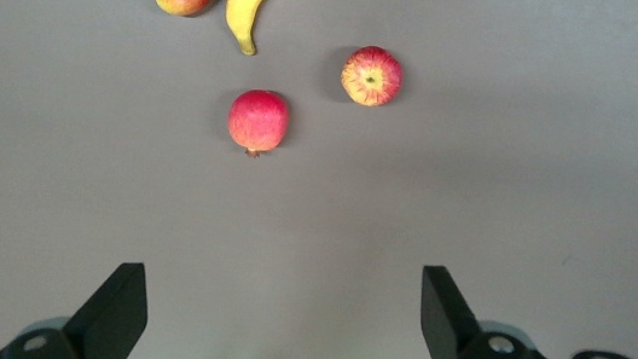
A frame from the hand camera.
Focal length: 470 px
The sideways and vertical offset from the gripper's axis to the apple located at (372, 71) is 8.1cm to the right and 7.6cm up.
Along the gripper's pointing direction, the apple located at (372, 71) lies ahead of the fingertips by 40.9cm.
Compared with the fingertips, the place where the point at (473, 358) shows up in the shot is lower.
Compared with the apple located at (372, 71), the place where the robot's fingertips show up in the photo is lower.
